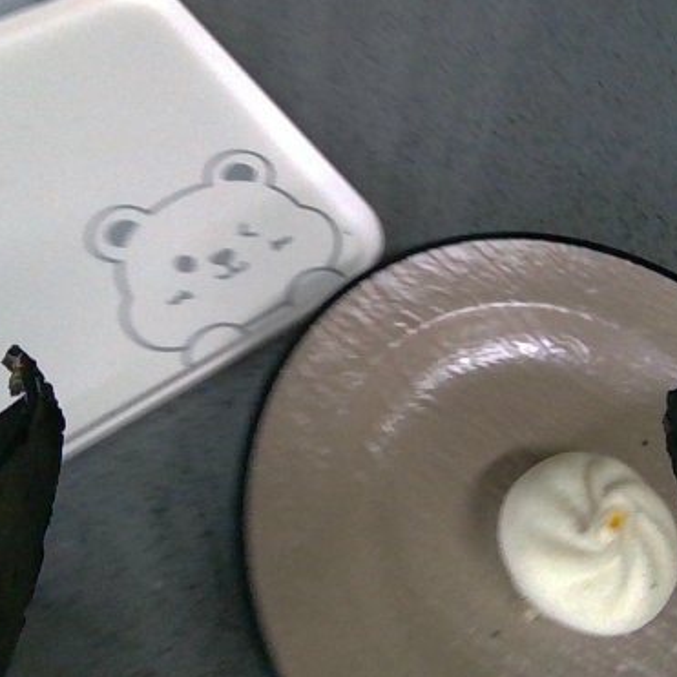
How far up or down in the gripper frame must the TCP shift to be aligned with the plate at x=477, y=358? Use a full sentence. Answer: The up/down offset of the plate at x=477, y=358 from the tool axis, in the gripper's frame, is 111 mm down.
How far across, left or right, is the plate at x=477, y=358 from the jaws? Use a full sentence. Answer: The sideways correction needed to align the end effector with the plate at x=477, y=358 is 66 mm right.
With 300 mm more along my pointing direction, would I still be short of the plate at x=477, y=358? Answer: no
